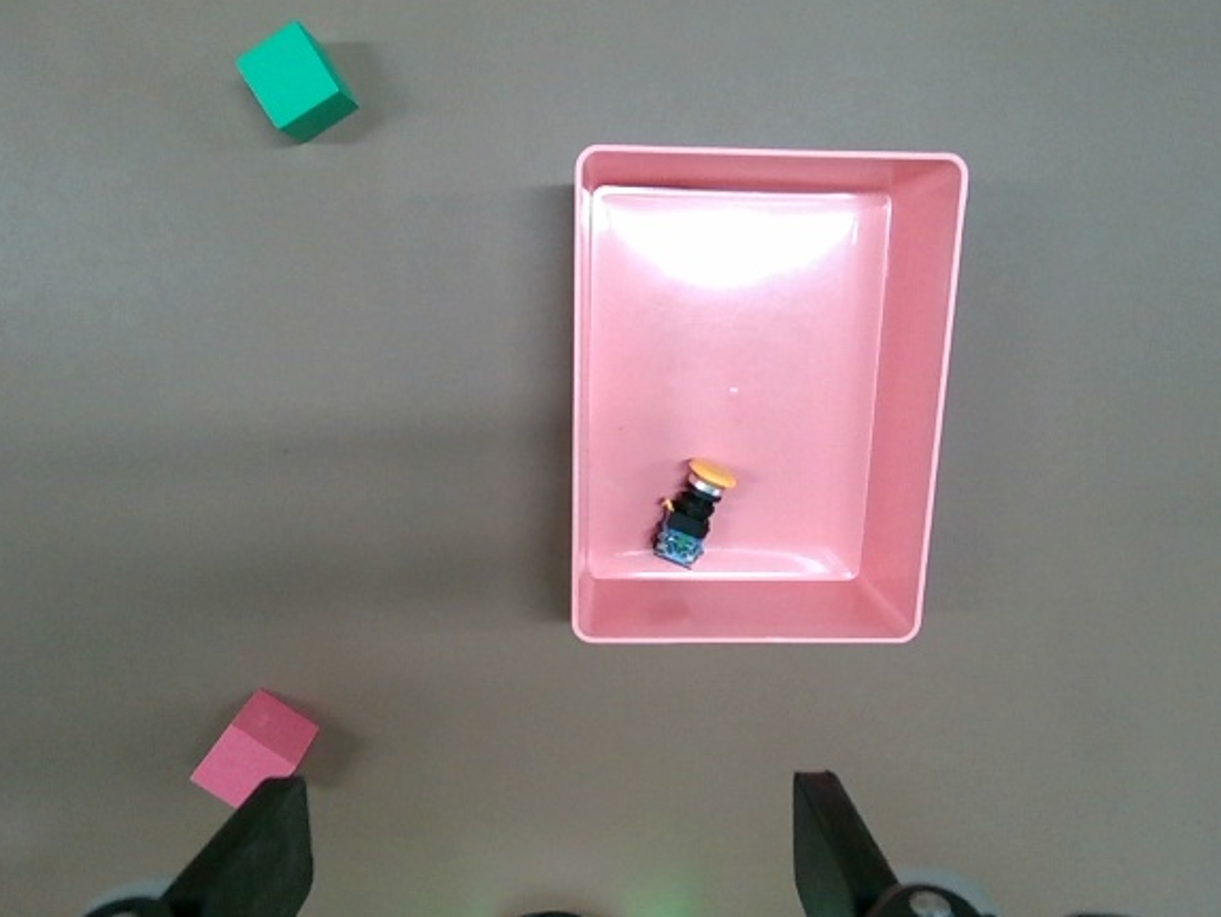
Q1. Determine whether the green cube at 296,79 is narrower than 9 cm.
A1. yes

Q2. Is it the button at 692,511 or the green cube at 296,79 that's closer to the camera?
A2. green cube

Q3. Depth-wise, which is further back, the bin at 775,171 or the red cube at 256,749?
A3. red cube

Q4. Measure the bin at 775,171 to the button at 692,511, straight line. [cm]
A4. 24.5

